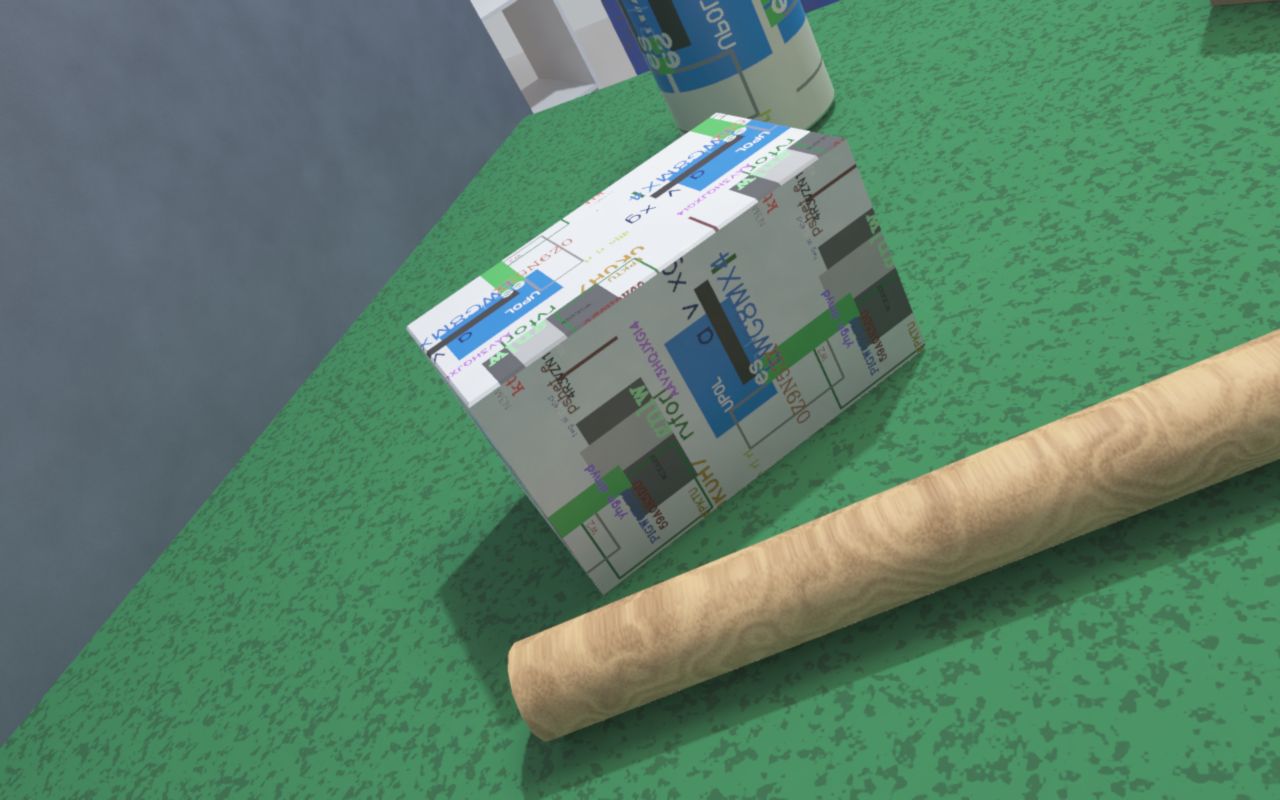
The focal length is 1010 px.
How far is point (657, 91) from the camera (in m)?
0.615
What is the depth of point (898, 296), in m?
0.289
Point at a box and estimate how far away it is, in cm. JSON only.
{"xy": [677, 335], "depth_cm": 26.2}
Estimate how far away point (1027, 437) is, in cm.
22.0
